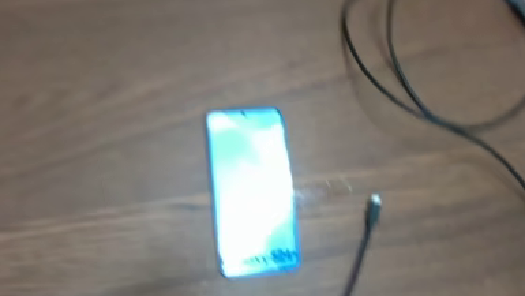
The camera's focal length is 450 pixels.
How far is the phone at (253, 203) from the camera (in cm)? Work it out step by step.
Real size ≈ 16.1 cm
Edges: (243, 109), (261, 274)
Apparent size = √((261 - 243)² + (274 - 109)²) = 166 px
Distance from the camera = focal length · real size / apparent size = 450 · 16.1 / 166 = 43.6 cm
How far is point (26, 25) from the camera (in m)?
0.423
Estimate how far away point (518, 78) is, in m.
0.502
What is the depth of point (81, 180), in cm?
40.7
